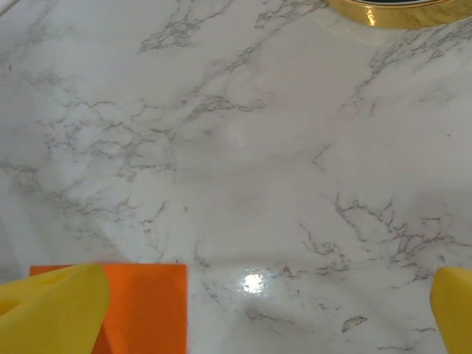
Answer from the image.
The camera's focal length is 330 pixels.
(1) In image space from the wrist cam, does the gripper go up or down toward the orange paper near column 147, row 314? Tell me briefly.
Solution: Should be down.
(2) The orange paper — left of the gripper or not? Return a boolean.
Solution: true
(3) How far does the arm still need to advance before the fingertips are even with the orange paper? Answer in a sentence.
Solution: That'd be 0.091 m.
